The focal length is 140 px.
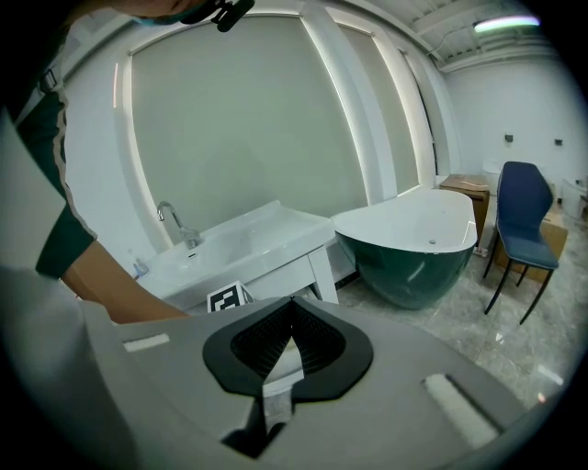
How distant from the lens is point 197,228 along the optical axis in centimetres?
78.0

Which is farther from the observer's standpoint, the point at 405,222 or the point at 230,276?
the point at 405,222

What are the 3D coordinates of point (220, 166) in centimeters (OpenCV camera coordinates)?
(-44.9, -39.2, 74.2)

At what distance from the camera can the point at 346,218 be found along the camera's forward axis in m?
0.834

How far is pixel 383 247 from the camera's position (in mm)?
365

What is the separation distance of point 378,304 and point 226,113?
1595 mm

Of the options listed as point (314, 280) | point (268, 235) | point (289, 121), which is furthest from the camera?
point (289, 121)

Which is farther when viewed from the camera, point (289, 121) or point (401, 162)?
point (401, 162)

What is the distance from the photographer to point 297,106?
78.3cm

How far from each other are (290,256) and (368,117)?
116.2 cm

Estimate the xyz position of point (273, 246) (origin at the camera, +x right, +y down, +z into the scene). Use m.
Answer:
(-0.047, 0.033, 0.298)

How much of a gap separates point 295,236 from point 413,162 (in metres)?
1.920

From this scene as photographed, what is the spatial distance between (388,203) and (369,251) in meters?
0.790

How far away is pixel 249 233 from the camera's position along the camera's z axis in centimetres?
57.9

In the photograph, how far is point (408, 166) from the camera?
1.251m

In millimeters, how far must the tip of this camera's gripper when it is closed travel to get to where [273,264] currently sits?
202

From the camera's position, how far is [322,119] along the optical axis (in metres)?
0.861

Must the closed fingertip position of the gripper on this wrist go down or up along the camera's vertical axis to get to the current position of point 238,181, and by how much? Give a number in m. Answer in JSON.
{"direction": "up", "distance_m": 0.363}

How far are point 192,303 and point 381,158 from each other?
4.396 ft

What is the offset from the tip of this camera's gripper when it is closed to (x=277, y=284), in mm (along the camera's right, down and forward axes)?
(-35, 76, 219)

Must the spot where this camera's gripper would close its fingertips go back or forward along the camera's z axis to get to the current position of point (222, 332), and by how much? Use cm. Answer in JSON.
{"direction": "back", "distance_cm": 5.4}

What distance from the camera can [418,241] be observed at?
39.14 inches

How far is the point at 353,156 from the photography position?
3.332 ft

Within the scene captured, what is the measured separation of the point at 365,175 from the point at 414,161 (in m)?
0.953

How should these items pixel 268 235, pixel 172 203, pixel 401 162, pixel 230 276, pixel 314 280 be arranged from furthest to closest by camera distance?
pixel 401 162
pixel 172 203
pixel 268 235
pixel 314 280
pixel 230 276

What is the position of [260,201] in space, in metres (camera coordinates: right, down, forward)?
(-0.223, -0.193, 0.874)

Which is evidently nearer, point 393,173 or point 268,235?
point 268,235
